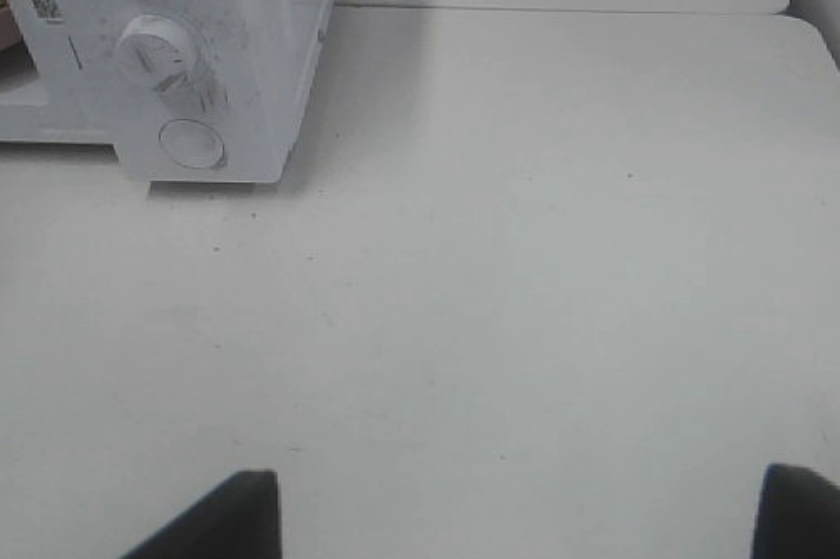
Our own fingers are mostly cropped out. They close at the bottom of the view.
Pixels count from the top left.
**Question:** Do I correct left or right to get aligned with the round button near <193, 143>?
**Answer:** left

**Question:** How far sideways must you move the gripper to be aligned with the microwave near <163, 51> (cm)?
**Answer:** 17 centimetres left

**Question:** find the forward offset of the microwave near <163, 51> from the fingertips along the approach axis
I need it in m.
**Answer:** 0.35 metres

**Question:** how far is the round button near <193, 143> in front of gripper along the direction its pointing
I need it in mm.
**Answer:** 395 millimetres

